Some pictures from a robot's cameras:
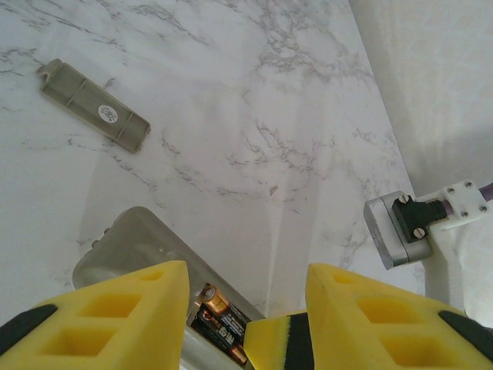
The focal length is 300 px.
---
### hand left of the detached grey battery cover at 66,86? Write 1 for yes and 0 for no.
0

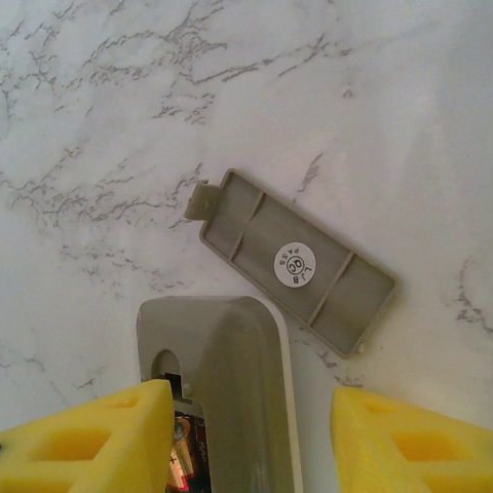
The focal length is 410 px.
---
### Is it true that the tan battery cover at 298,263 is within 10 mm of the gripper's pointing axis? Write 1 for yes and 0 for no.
0

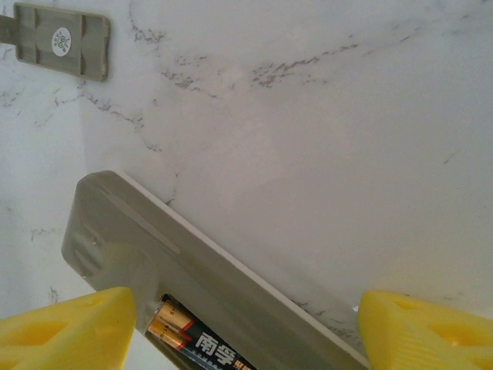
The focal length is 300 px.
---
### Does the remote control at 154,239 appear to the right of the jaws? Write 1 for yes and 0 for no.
0

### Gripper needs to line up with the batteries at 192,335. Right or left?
left

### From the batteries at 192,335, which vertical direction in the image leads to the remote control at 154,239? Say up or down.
up

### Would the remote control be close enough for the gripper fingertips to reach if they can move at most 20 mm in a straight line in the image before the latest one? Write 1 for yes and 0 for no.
1

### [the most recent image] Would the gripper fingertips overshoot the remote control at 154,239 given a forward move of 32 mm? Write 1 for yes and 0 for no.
1

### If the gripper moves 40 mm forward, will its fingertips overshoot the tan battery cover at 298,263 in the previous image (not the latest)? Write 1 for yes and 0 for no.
1

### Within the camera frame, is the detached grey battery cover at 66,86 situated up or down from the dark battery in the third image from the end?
up

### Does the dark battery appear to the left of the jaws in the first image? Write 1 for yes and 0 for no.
1

